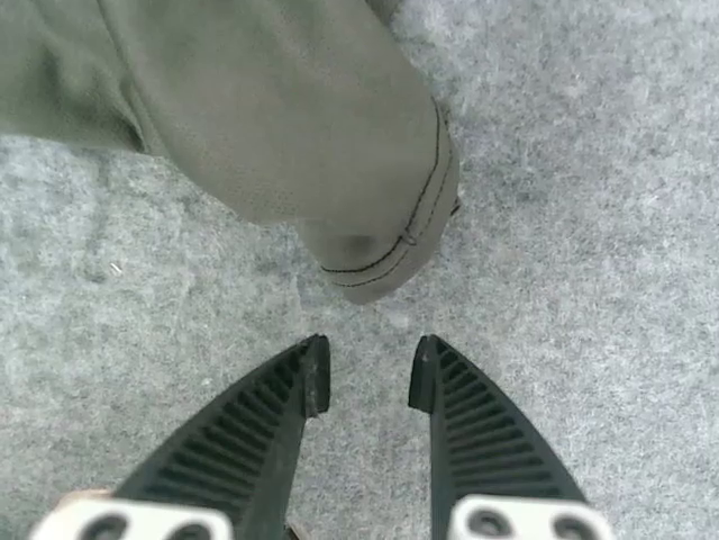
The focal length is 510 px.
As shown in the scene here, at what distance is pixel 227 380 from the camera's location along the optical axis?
19.5 centimetres

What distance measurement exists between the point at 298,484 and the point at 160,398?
0.209 ft

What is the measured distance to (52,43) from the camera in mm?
149

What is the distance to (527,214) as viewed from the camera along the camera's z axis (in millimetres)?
197

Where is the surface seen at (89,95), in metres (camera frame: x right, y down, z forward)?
(-0.077, -0.049, 0.149)

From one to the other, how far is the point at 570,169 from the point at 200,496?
0.173m

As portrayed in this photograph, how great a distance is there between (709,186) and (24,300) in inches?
10.35

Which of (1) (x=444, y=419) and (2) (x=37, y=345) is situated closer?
(1) (x=444, y=419)

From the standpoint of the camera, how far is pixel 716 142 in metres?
0.201

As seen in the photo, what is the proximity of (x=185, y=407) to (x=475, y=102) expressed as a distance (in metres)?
0.157

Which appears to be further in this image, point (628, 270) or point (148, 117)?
point (628, 270)

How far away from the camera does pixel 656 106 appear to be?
195 mm

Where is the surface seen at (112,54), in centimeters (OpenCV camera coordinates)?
(-6.8, -5.9, 14.4)

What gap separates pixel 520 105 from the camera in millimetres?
189

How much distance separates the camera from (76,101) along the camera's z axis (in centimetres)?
14.9

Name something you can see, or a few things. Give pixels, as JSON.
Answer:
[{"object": "olive cuff", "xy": [388, 242]}]

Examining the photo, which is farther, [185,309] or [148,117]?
[185,309]

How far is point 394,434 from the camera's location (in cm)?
20.5
